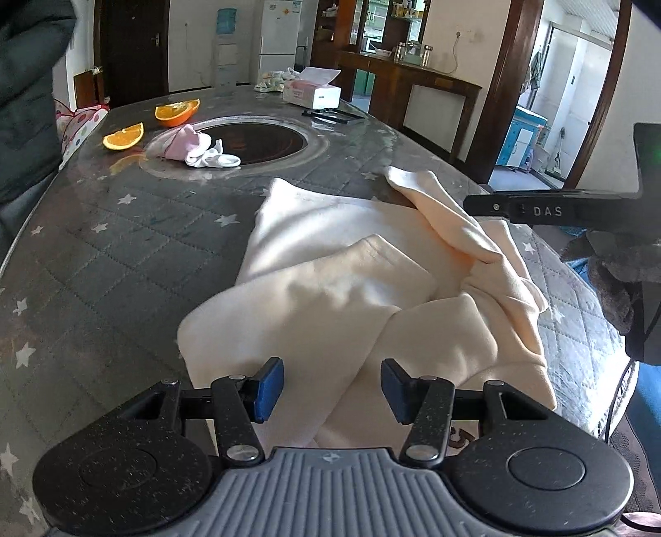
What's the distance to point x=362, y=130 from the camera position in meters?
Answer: roughly 0.553 m
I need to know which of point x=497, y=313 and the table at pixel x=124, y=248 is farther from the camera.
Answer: the table at pixel x=124, y=248
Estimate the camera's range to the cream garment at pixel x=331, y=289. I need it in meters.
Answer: roughly 0.213 m
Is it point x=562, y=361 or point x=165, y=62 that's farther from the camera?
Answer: point x=165, y=62
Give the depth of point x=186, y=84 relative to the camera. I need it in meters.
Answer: roughly 3.129 m
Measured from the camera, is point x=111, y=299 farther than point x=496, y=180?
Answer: no
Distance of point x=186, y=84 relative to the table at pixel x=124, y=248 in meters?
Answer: roughly 4.371 m
